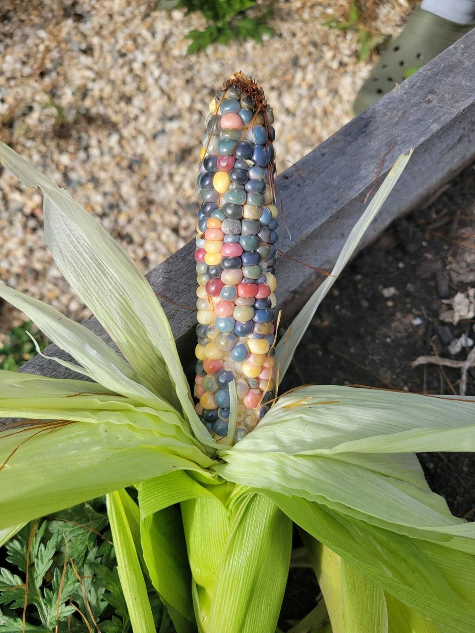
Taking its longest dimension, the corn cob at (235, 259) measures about 5.8in.
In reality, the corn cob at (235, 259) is 1.2in wide.
